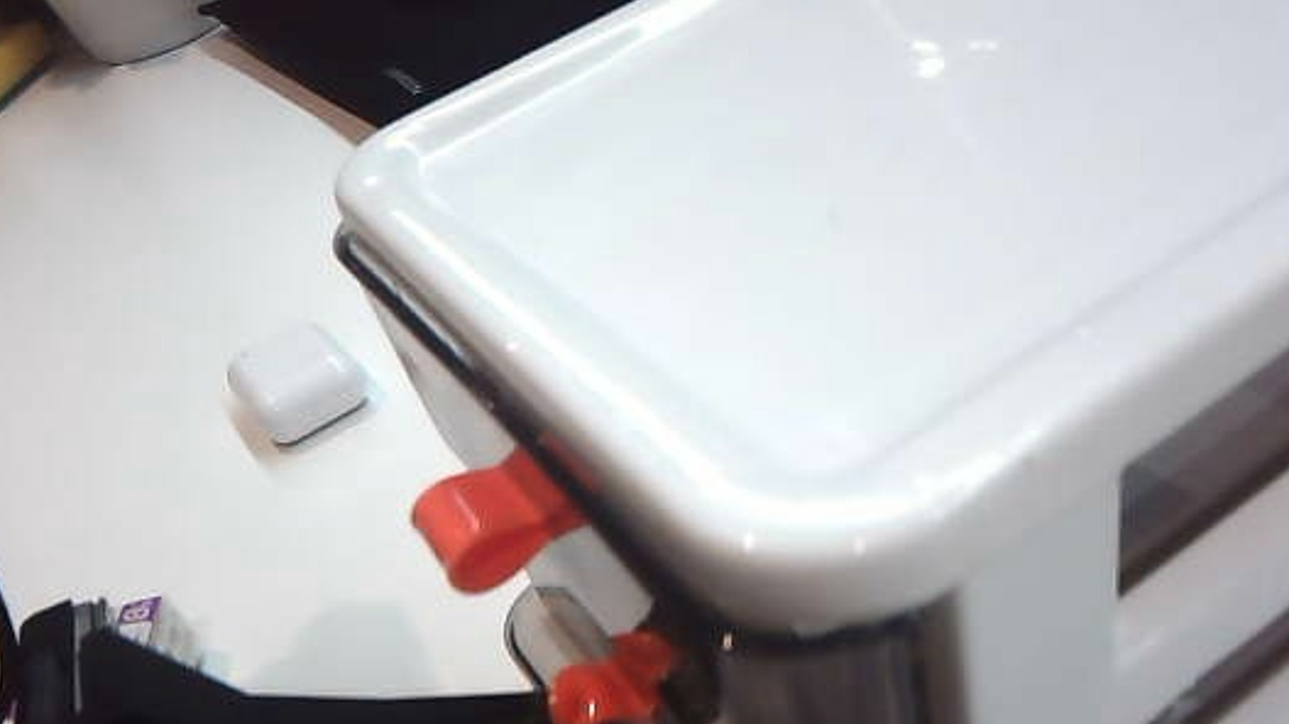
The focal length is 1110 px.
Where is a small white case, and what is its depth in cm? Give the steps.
Location: (297, 380)
Endpoints: (248, 408), (346, 354)
Size in the image = √((346 − 248)² + (408 − 354)²) = 112 px
True size ≈ 4.0 cm
Depth = focal length × true size ÷ size in the image = 1110 × 4.0 ÷ 112 = 39.6 cm
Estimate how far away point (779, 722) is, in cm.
11.6
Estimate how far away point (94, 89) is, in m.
0.772
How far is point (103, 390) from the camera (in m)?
0.474
